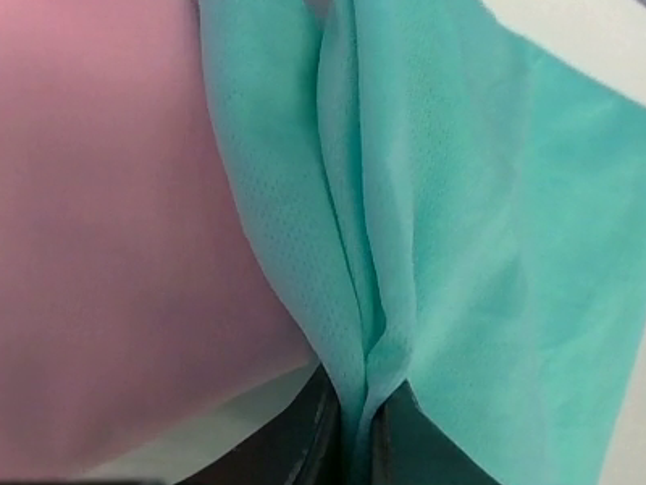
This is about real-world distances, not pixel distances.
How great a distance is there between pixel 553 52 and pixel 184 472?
21.1 cm

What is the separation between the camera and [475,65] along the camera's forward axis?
225 mm

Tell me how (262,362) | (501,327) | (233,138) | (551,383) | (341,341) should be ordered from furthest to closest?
(551,383) > (501,327) > (262,362) > (233,138) > (341,341)

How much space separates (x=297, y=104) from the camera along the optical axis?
171 millimetres

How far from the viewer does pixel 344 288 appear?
5.70 inches

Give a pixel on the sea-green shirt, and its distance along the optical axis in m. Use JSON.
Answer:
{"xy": [506, 257], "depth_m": 0.228}

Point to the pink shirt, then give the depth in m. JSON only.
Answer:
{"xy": [39, 175], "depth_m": 0.155}

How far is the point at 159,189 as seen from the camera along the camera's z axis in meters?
0.167

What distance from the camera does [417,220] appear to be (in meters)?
0.195

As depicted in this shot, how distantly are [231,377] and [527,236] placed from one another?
12.5cm

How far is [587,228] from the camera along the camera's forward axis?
0.849 ft

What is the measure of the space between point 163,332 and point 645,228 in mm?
220

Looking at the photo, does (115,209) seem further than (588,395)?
No

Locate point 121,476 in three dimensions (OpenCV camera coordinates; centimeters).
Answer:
(-6.0, 7.1, 19.3)

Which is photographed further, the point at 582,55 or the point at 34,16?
the point at 582,55

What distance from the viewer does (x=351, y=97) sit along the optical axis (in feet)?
0.561

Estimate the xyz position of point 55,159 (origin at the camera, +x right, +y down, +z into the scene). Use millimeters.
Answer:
(-62, -19, 157)

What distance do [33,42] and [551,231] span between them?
0.187 m

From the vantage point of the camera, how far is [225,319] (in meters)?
0.176
